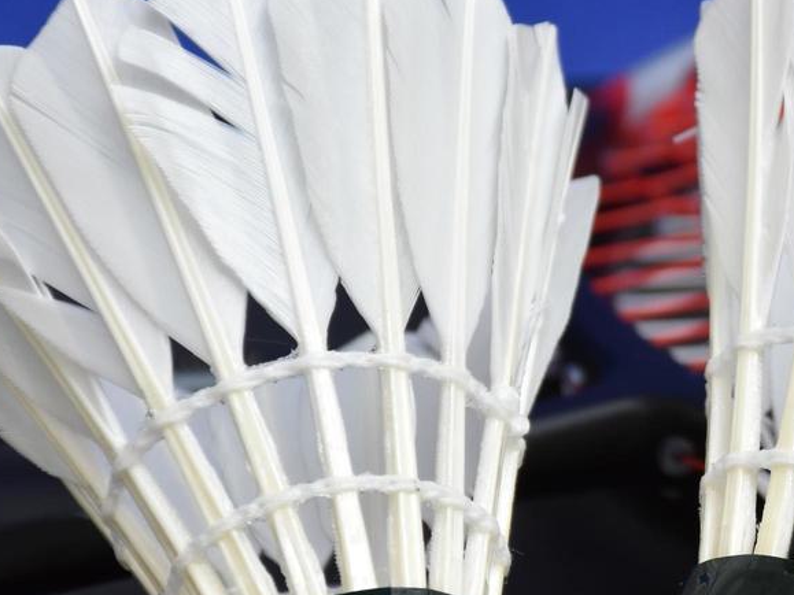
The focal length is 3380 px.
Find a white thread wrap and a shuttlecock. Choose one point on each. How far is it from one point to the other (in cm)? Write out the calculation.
White thread wrap: at (322, 487), depth ≈ 28.9 cm
Shuttlecock: at (290, 418), depth ≈ 31.3 cm
Offset across the image ≈ 0.8 cm
Depth offset = 31.3 - 28.9 = 2.4 cm
Straight-line distance = √(offset across the image² + depth offset²) = √(0.8² + 2.4²) = 2.5 cm
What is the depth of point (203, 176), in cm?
30.6
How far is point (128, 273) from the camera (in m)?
0.304
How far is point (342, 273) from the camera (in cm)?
30.9
